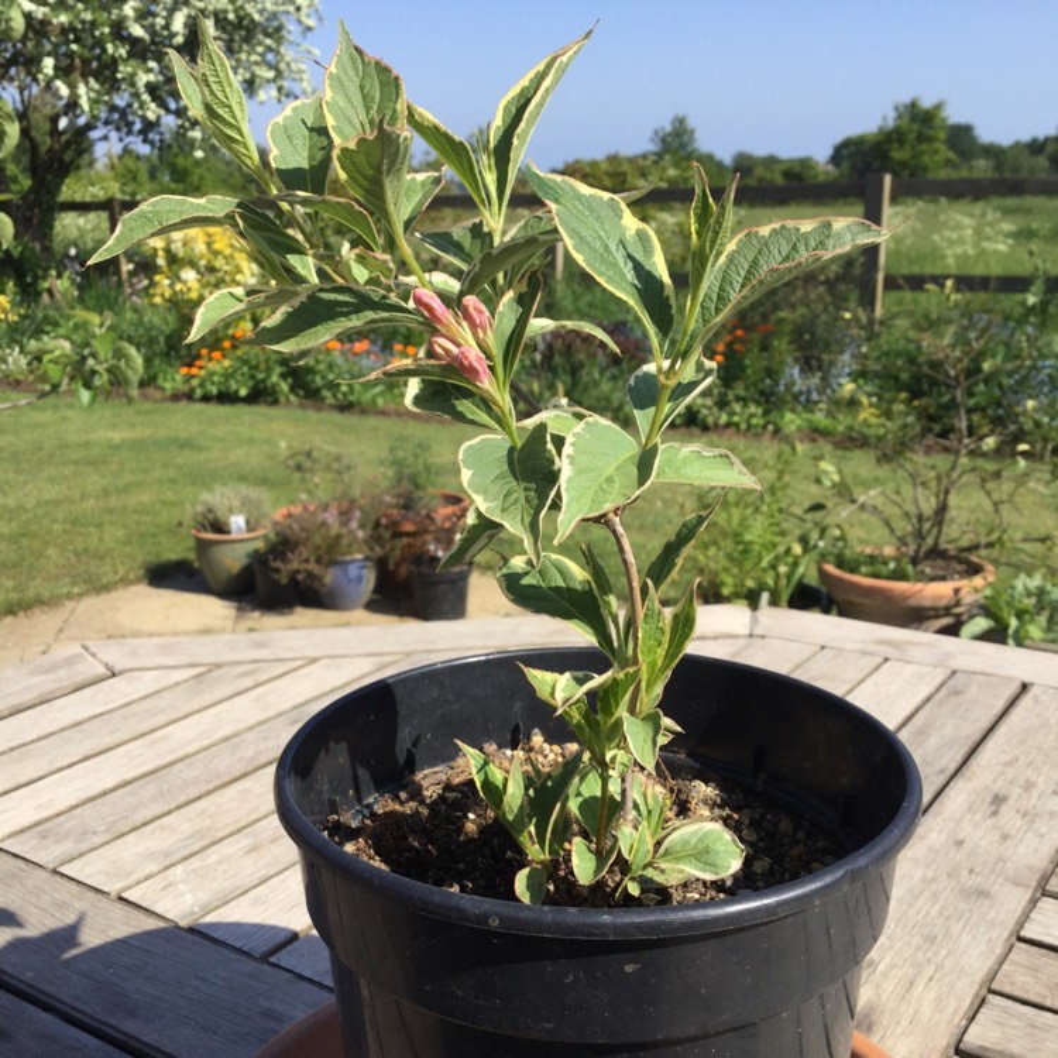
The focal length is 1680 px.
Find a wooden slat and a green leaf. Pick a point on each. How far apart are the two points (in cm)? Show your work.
Wooden slat: at (335, 642), depth ~ 133.2 cm
Green leaf: at (773, 263), depth ~ 58.1 cm
Gap in the image plane ~ 30.0 cm
Depth gap = 133.2 - 58.1 = 75.1 cm
Distance = sqrt(gap in the image plane**2 + depth gap**2) = sqrt(30.0**2 + 75.1**2) = 80.9 cm
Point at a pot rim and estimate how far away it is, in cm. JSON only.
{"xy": [601, 917], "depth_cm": 55.5}
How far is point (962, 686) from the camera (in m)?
1.23
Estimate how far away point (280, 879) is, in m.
0.96
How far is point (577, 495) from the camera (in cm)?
54.3
